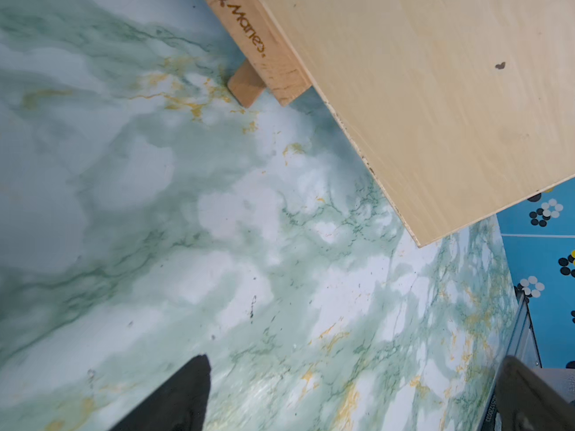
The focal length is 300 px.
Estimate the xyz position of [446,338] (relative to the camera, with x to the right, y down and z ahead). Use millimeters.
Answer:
(193, 140, 333)

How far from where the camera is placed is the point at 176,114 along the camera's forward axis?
0.579 ft

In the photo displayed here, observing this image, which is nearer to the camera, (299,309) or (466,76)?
(466,76)

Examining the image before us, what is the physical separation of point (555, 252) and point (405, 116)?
59.6cm

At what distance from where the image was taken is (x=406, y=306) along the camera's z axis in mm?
289

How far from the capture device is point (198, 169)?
0.18 metres

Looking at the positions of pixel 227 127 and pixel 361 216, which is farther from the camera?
pixel 361 216

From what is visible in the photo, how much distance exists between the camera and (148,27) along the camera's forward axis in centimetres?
17.4

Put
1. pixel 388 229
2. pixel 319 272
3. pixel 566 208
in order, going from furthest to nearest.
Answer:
pixel 566 208 → pixel 388 229 → pixel 319 272

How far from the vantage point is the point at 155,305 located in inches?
6.26

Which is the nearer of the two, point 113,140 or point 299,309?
point 113,140

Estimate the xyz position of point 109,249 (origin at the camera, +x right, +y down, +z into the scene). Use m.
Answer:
(-0.076, 0.014, 0.151)

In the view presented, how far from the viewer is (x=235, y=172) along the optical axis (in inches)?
7.61

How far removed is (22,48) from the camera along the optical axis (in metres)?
0.14

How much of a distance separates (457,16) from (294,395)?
230 millimetres

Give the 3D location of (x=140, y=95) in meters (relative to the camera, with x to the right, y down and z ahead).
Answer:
(-0.072, -0.057, 0.167)

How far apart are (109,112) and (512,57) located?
0.21 metres

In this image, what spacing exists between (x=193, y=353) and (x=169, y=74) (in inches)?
5.50

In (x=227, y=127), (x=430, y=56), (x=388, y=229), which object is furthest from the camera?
(x=388, y=229)

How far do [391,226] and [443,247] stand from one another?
12.3 cm

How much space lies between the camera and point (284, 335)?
199mm

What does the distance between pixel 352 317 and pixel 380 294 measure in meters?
0.04

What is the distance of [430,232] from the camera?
0.702ft
